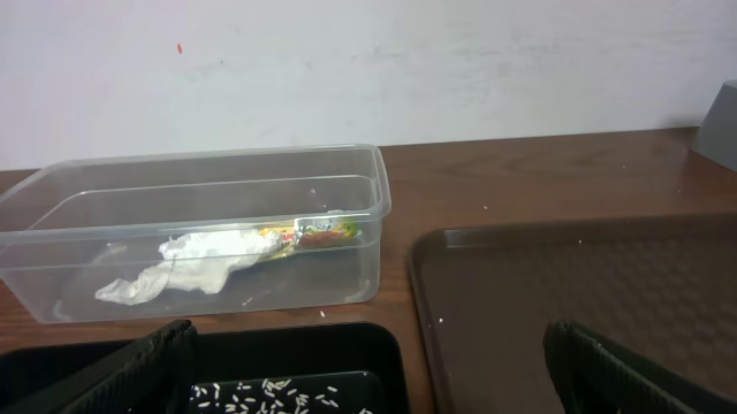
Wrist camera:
Work out how far the dark-brown serving tray at (576, 276) is from the camera's viewpoint. No need to be exact. Don't use digits.
thirteen inches
Say which is more distant from the camera: the surface at (519, 107) or the snack wrapper at (317, 234).
the surface at (519, 107)
whats closer to the camera the surface at (437, 190) or the crumpled white tissue at (185, 259)
the crumpled white tissue at (185, 259)
Check whether the distance from the camera to the surface at (48, 74) exceeds 10 inches. Write 1 for yes and 0 for no.
1
What's the camera depth reading for the surface at (313, 101)? No need to be exact. Don't use digits.
twenty-three inches
Checking: how far is the crumpled white tissue at (185, 259) from the dark-brown serving tray at (576, 276)? No need to be exact. Don't use digits.
thirteen inches
